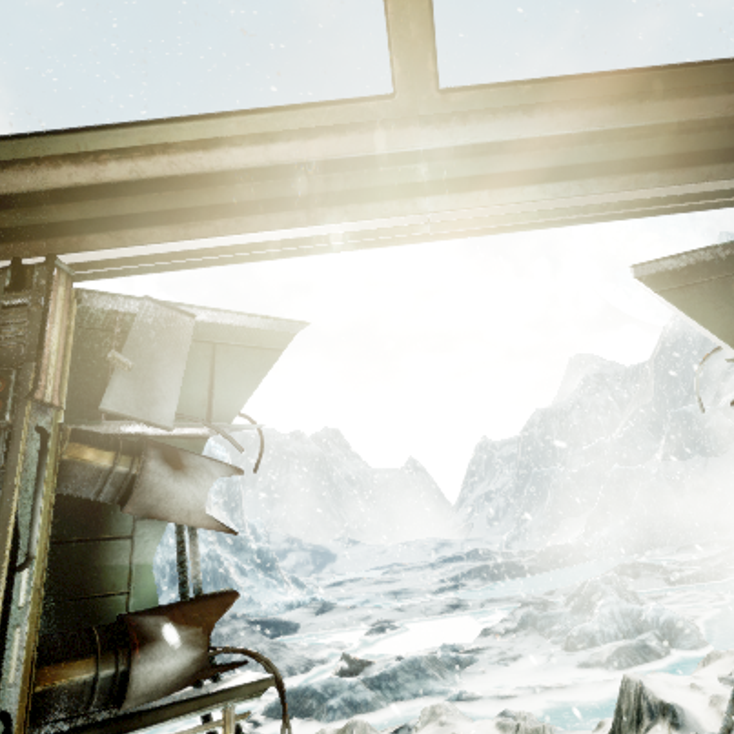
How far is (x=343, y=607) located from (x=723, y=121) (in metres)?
24.9

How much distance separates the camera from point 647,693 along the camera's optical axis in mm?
4975

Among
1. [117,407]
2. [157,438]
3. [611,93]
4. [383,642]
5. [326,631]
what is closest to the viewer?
[611,93]

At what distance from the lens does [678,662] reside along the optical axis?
11.0 m

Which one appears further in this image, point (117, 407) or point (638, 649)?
point (638, 649)

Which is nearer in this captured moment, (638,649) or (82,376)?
(82,376)

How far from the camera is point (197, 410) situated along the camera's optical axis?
10.8 ft

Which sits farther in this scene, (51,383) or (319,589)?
(319,589)

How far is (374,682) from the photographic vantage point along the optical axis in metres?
11.4

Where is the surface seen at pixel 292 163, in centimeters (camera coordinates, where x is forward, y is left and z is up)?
(251, 32, 91)

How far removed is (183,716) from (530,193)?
2.76 meters

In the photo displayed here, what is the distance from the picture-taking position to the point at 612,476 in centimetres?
4550

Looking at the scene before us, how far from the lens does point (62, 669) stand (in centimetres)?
255

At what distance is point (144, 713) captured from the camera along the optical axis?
267 cm

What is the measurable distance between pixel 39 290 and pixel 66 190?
449 mm

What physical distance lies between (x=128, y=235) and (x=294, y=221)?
75 cm

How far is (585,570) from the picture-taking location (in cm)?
3562

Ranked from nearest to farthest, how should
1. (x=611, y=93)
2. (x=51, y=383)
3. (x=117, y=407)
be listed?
(x=611, y=93), (x=51, y=383), (x=117, y=407)

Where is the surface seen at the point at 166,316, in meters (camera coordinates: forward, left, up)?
(3.13, 1.03, 0.29)

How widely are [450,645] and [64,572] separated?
41.4 ft

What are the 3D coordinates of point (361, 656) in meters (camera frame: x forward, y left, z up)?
(16.55, 0.03, -7.50)

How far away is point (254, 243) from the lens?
2693 mm

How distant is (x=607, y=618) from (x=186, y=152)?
13.5 m
